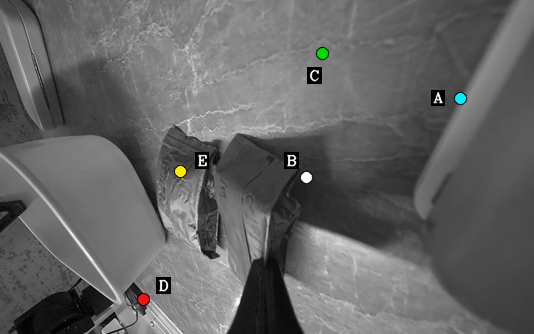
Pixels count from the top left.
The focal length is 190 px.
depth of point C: 3.0 inches.
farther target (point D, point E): Point D.
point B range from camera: 3.9 inches.
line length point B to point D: 20.0 inches.
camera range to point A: 2.3 inches.
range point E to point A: 5.7 inches.
